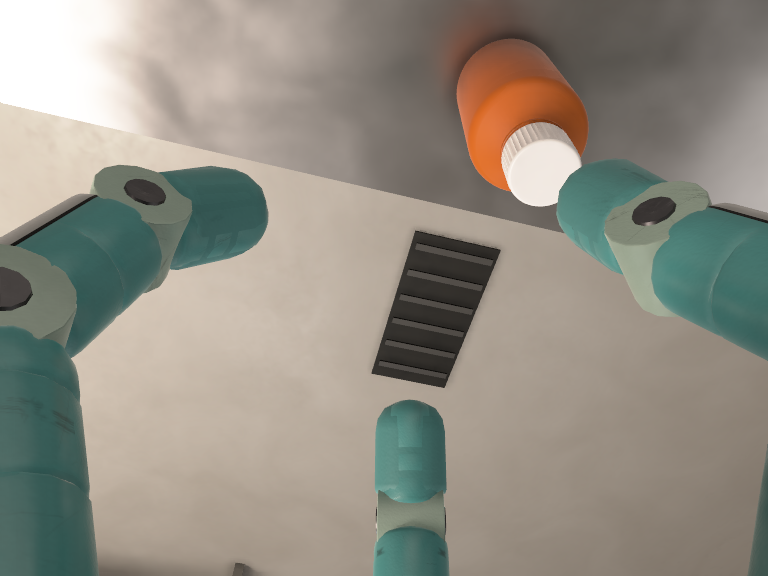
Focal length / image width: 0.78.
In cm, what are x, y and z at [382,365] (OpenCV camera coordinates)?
(-0.4, 20.0, 156.0)

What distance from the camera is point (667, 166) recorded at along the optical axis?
0.292 meters

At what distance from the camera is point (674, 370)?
156.3cm

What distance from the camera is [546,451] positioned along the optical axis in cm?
175.2

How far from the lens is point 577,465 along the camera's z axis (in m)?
1.782

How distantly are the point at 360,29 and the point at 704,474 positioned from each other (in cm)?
192.3

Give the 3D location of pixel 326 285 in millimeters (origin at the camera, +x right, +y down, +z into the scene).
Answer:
(-137, -6, 1442)

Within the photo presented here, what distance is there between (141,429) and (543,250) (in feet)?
4.039

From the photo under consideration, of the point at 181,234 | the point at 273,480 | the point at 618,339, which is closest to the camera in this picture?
the point at 181,234

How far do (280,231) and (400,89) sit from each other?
1.114 m

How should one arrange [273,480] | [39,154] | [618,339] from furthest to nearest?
[273,480]
[618,339]
[39,154]

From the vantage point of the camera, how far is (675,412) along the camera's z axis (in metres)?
1.648

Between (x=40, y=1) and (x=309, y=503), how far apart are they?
1.850 metres

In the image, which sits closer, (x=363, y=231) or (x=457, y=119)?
(x=457, y=119)

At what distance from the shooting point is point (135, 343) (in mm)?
1562

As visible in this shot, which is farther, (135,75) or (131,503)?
(131,503)

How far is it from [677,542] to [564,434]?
2.219 ft

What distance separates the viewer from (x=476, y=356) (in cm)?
155.5

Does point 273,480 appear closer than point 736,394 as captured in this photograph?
No

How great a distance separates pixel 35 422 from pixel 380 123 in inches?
9.56

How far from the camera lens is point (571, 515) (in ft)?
6.293

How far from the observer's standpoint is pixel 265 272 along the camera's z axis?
1426mm

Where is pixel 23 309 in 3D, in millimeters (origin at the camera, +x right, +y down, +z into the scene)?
(-43, 3, 72)
